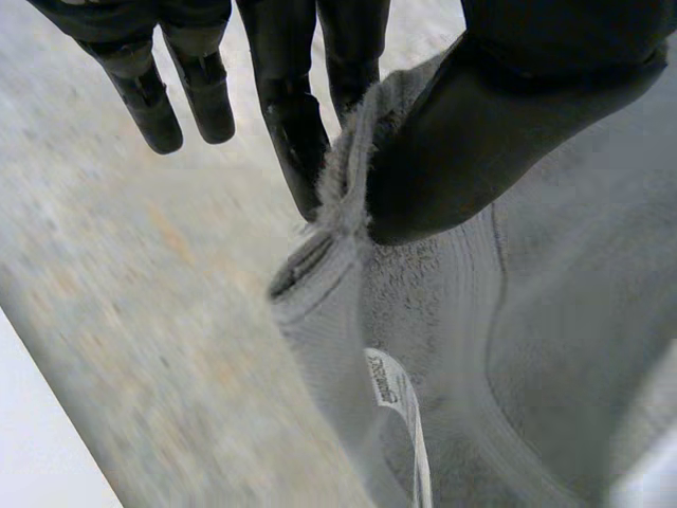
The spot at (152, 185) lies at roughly 57.6 centimetres from the camera.
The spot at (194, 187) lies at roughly 57.7 centimetres from the camera.
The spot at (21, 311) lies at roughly 52.7 centimetres from the camera.
